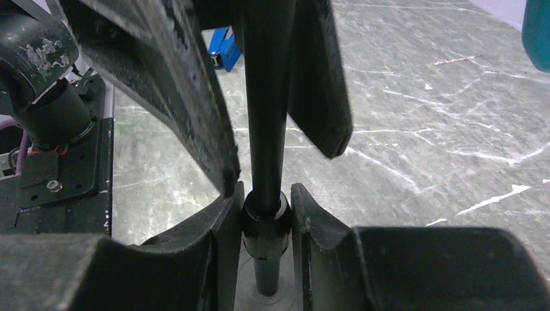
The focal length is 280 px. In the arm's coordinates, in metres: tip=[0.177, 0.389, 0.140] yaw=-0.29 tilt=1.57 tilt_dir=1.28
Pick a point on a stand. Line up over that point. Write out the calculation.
Stand: pixel (264, 97)
Going straight down, the gripper lands at: (272, 269)
Offset right in the image ≈ 0.001 m
Offset up in the image ≈ -0.021 m (measured in the arm's xy plane; from this camera angle, the point appears above the landing spot)
Image right, in the arm's axes = (cos(yaw), sin(yaw)) = (cos(-0.29), sin(-0.29)) = (0.958, -0.286)
Image up, in the arm's axes = (-sin(yaw), cos(yaw)) = (0.286, 0.958)
Move = offset right * image right + offset up * image up = 0.001 * (0.958, -0.286) + (-0.021) * (0.286, 0.958) = (-0.005, -0.020) m
New position = tip + move = (0.177, 0.389) + (-0.005, -0.020) = (0.172, 0.369) m
Length of the move = sqrt((-0.005)^2 + (-0.020)^2) = 0.021 m
Lined up before moving (within 0.02 m)? 0.021 >= 0.02, so no
